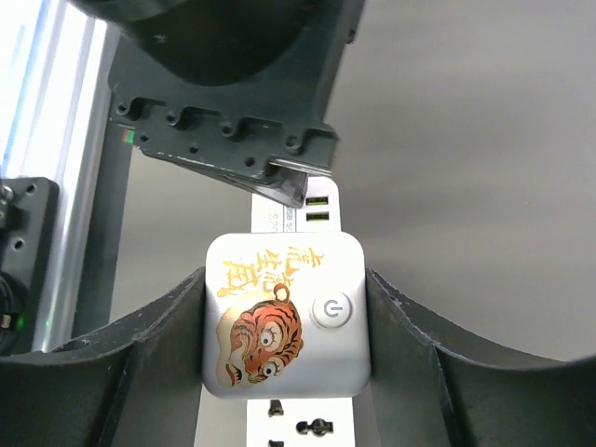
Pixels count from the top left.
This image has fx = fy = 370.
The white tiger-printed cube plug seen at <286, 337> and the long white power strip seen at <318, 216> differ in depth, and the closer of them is the white tiger-printed cube plug.
